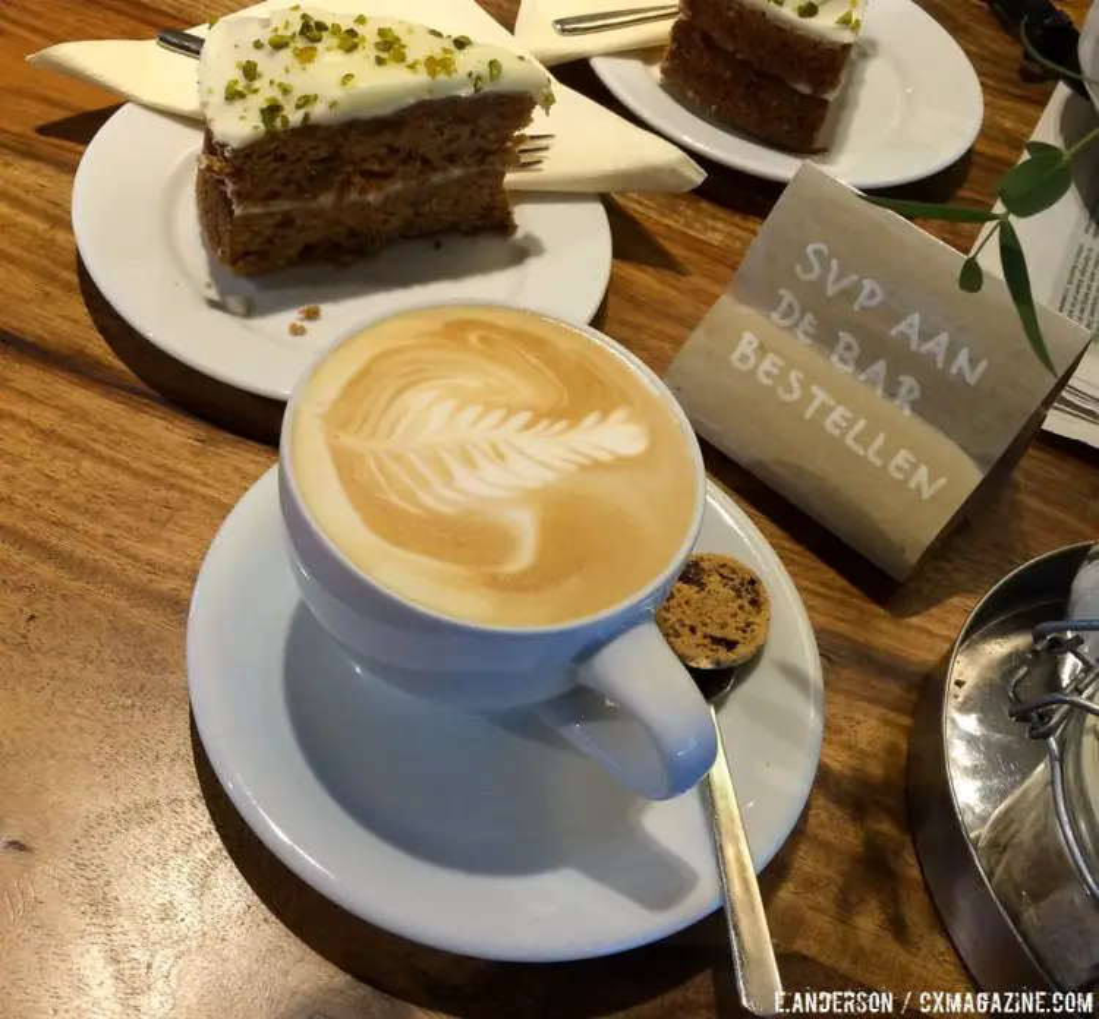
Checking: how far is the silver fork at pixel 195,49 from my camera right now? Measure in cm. 53.3 cm
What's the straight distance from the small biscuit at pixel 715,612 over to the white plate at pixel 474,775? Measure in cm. 7.6 cm
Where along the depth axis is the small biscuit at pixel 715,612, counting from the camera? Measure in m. 0.404 m
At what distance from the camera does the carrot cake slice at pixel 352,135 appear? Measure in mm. 511 mm
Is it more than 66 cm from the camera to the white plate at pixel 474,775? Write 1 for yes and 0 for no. 0
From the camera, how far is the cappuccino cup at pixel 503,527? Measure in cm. 34.9 cm
